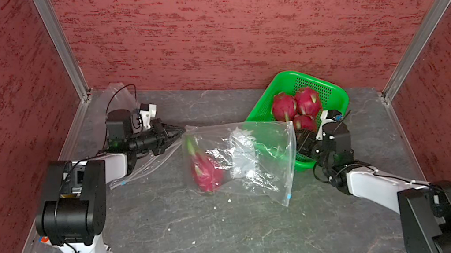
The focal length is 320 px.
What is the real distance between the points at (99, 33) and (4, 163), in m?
0.50
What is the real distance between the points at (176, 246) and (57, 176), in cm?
43.8
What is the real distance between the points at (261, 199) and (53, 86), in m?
0.77
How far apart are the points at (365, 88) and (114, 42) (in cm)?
95.7
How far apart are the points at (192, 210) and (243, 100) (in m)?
0.47
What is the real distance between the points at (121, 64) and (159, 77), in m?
0.14
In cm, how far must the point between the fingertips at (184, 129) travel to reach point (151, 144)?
11.7
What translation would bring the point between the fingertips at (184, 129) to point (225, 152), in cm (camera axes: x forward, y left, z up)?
-6.5, -12.0, -6.2
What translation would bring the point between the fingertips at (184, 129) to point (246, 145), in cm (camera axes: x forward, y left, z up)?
-8.2, -17.5, -4.2
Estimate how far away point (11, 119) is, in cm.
84.7
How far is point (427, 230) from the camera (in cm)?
47.8
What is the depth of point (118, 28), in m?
1.05
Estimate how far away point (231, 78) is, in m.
1.22
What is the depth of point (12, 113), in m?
0.85
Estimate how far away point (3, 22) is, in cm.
81.8
